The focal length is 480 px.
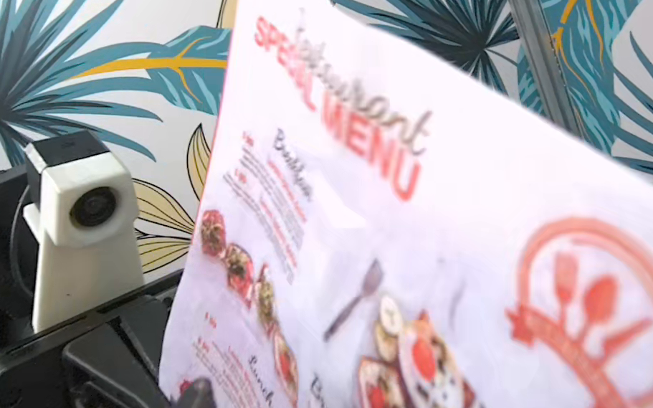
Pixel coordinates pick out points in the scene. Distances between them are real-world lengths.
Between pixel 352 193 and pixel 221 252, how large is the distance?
0.220ft

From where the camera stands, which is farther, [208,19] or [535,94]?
[535,94]

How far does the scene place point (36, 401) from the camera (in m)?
0.233

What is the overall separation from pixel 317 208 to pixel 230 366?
71 millimetres

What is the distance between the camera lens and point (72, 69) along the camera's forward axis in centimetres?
66.7

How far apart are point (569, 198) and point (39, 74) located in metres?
0.755

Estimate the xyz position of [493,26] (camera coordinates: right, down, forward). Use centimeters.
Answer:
(27.0, -26.7, 73.4)

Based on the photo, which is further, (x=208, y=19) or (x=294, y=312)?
(x=208, y=19)

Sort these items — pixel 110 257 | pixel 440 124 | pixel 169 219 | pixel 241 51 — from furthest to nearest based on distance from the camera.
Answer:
pixel 169 219
pixel 110 257
pixel 241 51
pixel 440 124

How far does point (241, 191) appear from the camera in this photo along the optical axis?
5.16 inches

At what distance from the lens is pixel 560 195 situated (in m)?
0.057

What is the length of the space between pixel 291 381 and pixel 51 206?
0.480ft

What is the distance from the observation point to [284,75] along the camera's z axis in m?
0.107

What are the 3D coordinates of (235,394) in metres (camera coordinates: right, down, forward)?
(-0.025, 0.049, 0.149)

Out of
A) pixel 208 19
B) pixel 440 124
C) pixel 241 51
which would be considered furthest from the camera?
pixel 208 19

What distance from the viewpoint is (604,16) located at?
0.591m

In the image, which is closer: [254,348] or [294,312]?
[294,312]

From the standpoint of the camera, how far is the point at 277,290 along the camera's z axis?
0.390 feet

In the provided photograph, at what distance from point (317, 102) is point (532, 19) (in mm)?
740

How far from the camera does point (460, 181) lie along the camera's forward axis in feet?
0.227

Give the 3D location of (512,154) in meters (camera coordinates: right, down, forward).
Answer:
(0.025, -0.006, 0.062)

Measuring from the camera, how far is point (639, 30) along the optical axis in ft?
1.799

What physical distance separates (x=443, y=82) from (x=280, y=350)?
7.5cm
